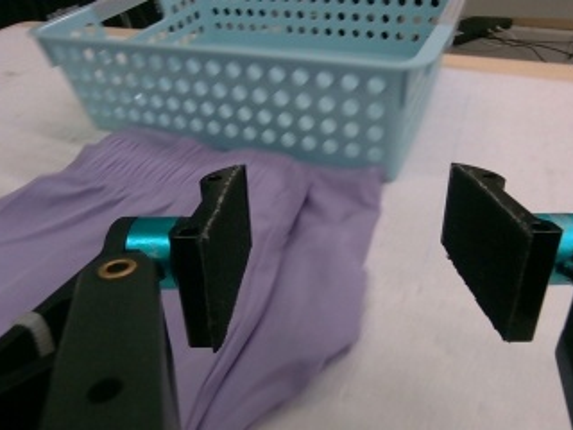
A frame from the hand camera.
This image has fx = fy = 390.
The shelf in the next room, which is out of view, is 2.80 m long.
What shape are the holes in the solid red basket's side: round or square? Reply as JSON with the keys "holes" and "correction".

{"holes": "round", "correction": "The basket is light blue, not red."}

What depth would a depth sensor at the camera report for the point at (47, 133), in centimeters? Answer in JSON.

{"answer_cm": 35.5}

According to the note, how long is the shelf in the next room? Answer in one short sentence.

The shelf in the next room is 2.80 m long.

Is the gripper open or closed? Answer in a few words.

It is open.

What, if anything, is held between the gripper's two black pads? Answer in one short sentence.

The gripper isn't holding anything between its pads.

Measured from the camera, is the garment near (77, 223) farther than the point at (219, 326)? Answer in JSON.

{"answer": true}

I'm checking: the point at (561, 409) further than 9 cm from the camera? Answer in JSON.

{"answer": true}

